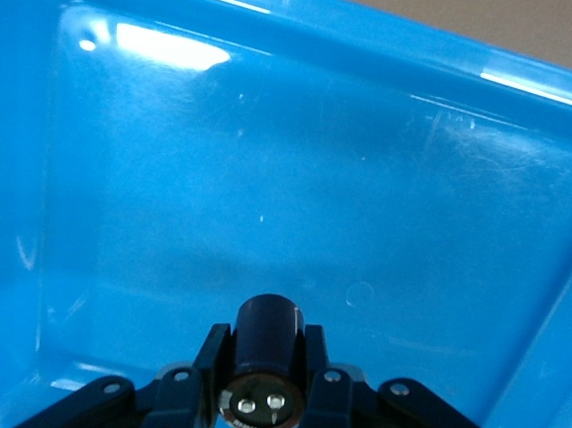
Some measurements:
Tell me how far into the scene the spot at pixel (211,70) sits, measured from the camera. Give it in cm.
17.7
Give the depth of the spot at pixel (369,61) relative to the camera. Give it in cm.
16.1
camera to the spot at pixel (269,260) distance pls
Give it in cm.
21.0
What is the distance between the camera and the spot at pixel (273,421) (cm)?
12.6
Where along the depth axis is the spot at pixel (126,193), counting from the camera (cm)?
19.6
